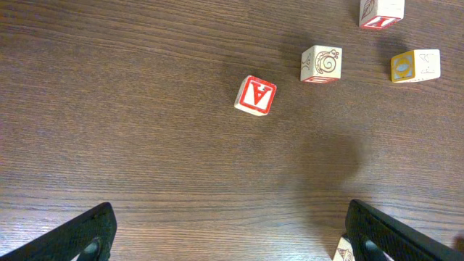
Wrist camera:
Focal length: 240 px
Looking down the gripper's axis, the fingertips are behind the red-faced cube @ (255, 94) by 145 millimeters.
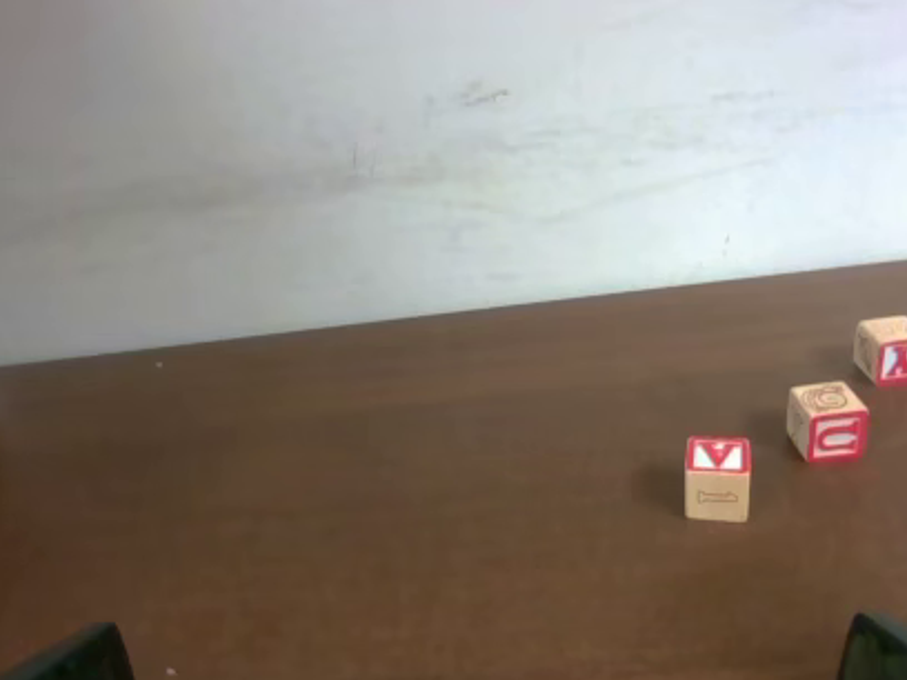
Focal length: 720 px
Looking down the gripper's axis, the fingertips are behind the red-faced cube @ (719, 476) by 226 millimeters.
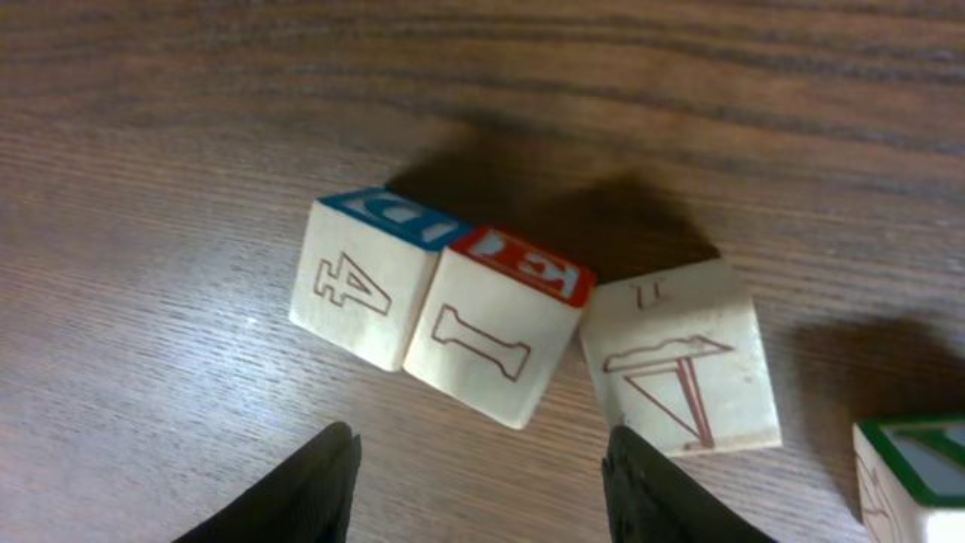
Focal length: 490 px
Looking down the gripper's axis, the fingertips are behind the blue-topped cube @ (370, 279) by 22 millimeters.
